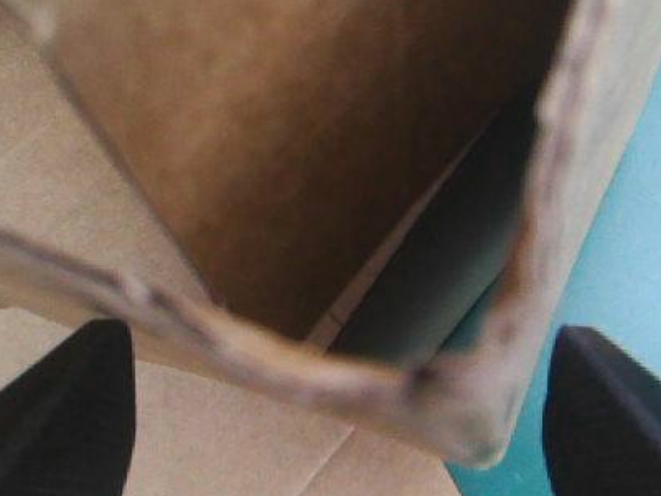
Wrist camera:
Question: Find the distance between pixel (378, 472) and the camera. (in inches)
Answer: 9.4 inches.

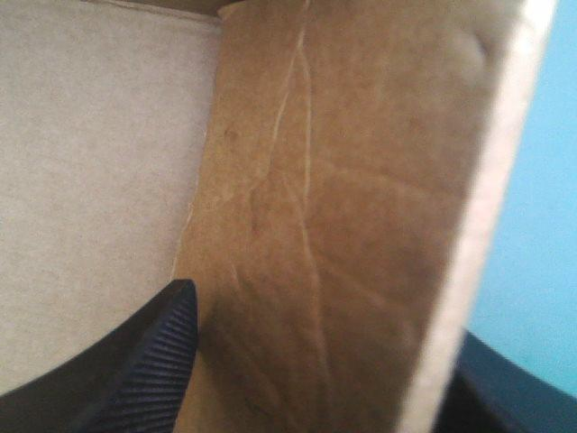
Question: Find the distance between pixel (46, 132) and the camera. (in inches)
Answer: 6.4 inches.

